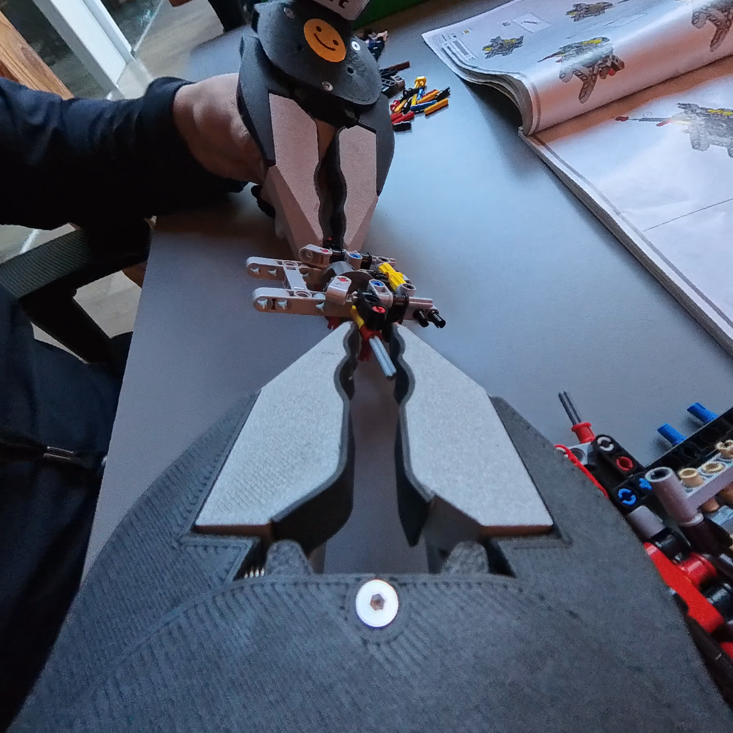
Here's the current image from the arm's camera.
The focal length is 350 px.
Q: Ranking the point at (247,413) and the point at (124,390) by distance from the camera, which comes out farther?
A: the point at (124,390)
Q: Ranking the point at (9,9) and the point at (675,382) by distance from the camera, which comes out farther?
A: the point at (9,9)
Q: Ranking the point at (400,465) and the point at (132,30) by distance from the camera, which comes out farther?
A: the point at (132,30)
